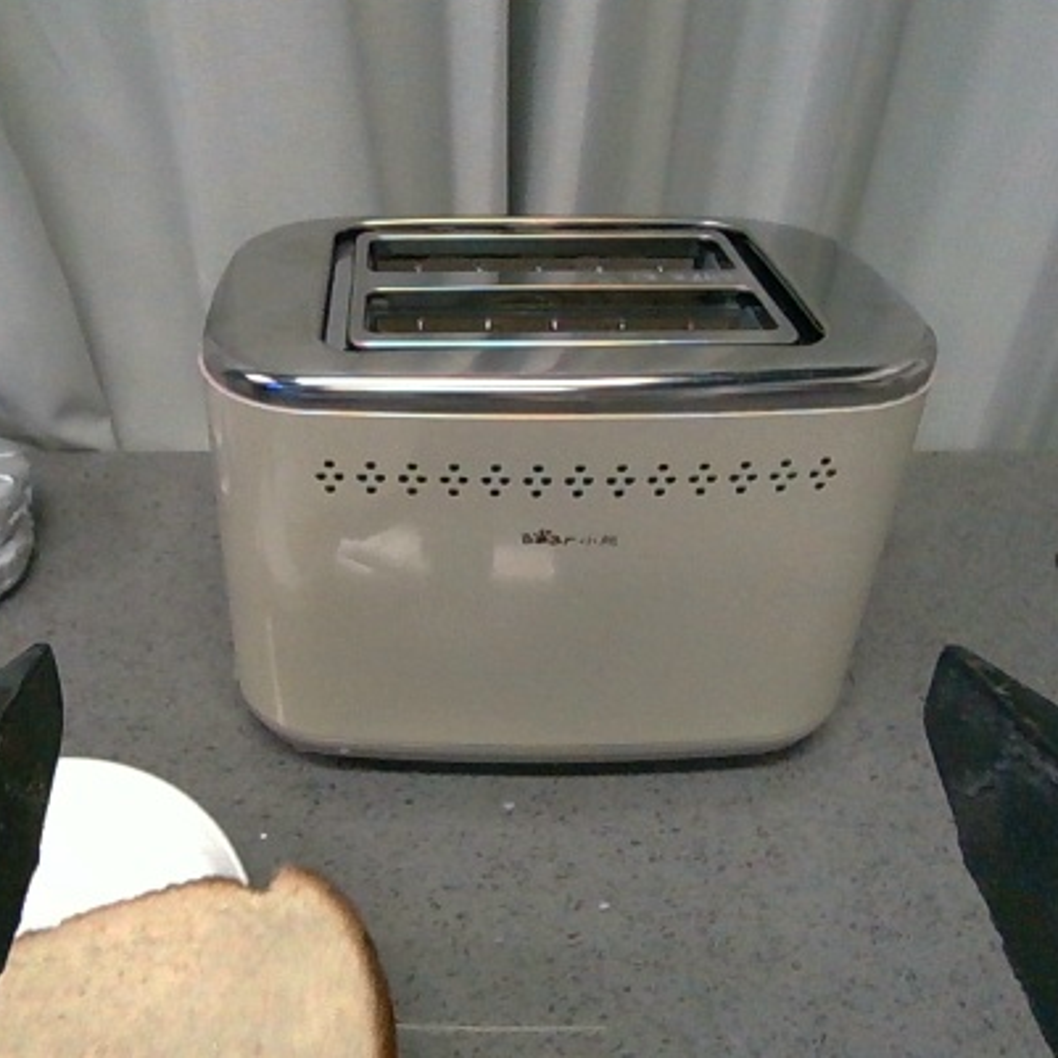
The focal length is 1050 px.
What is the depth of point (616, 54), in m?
0.531
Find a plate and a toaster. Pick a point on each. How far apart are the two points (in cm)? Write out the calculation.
Plate: pixel (127, 835), depth ≈ 37.7 cm
Toaster: pixel (560, 476), depth ≈ 33.3 cm
Offset across the image ≈ 19.8 cm
Depth offset = 37.7 - 33.3 = 4.4 cm
Total distance = √(offset across the image² + depth offset²) = √(19.8² + 4.4²) = 20.3 cm
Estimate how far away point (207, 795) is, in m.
0.408
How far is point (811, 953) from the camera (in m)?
0.350
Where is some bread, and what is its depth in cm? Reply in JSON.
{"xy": [220, 966], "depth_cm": 31.9}
